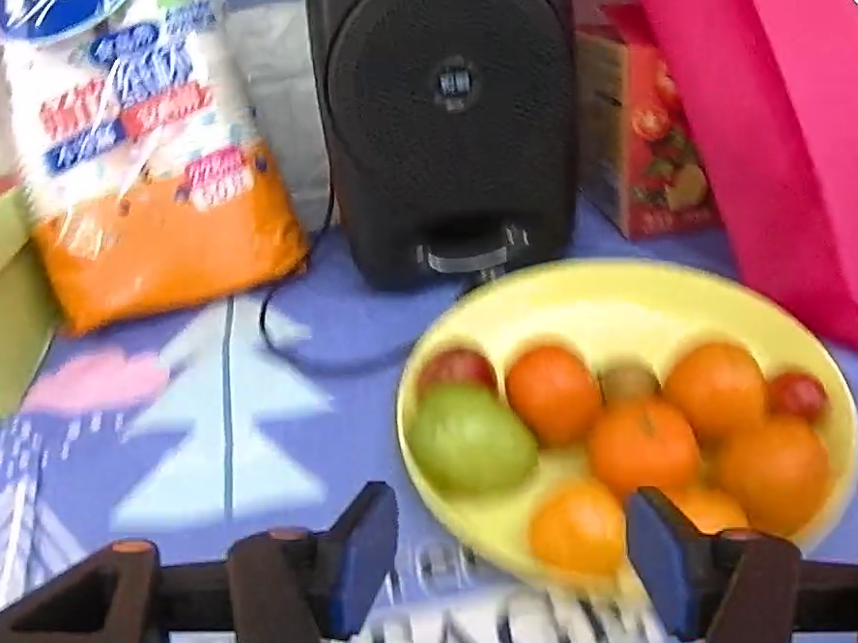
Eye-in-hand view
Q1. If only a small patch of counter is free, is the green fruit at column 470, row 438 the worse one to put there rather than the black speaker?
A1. no

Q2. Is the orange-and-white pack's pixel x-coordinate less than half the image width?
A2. yes

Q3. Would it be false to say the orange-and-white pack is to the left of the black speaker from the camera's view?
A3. no

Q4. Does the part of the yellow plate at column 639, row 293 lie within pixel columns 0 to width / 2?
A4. no

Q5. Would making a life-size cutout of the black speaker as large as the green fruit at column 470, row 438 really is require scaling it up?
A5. no

